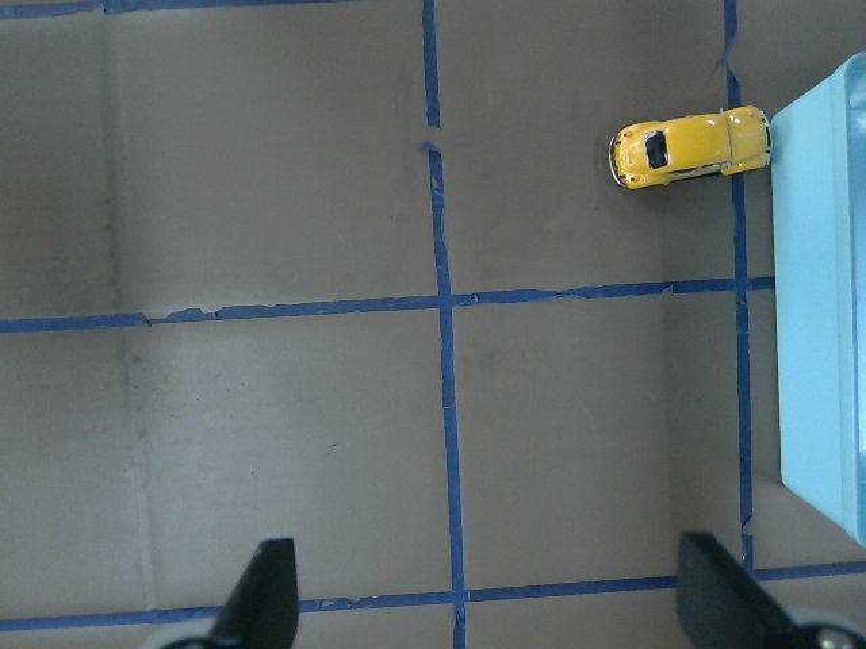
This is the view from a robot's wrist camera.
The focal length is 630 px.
In the gripper frame, the vertical correction needed to align with the car is 16.2 cm up.
The gripper's remaining advance to be level with the car is 30.8 cm.
The car is positioned to the gripper's right.
